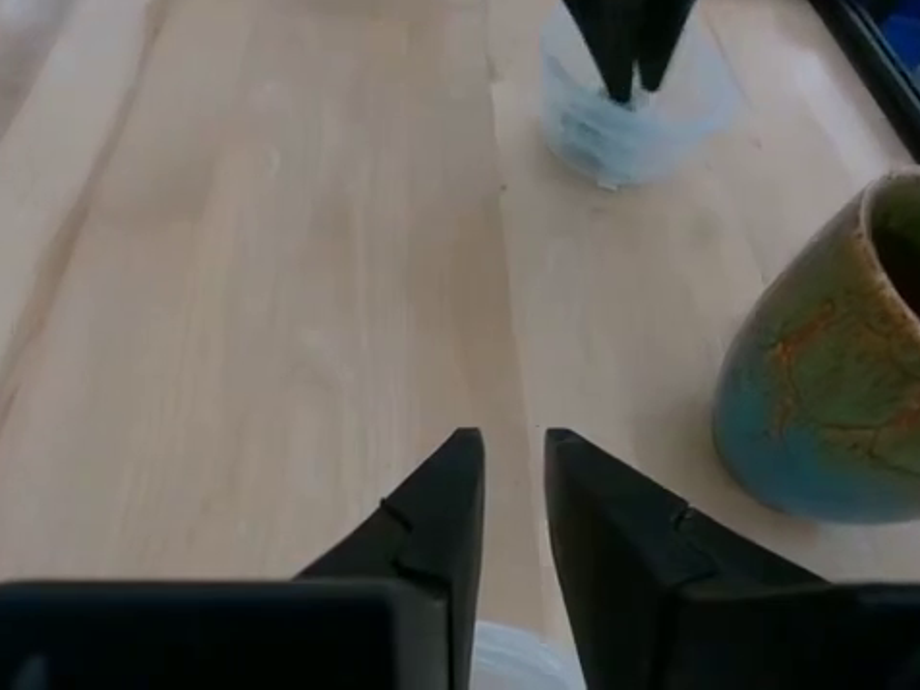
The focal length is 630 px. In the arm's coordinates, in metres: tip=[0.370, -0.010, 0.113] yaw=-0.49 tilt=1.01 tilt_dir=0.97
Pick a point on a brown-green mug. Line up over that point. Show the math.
Brown-green mug: pixel (891, 406)
Going straight down, the gripper lands at: (418, 618)
Error right in the image ~ 0.118 m
Error up in the image ~ 0.039 m
Image right, in the arm's axes = (cos(yaw), sin(yaw)) = (cos(-0.49), sin(-0.49)) = (0.882, -0.471)
Image up, in the arm's axes = (-sin(yaw), cos(yaw)) = (0.471, 0.882)
Move = error right * image right + error up * image up = 0.118 * (0.882, -0.471) + 0.039 * (0.471, 0.882) = (0.122, -0.021) m
Target = tip + move = (0.370, -0.010) + (0.122, -0.021) = (0.492, -0.031) m
Length of the move = sqrt(0.122**2 + (-0.021)**2) = 0.124 m
Lined up already (within 0.02 m)? 0.124 >= 0.02, so no
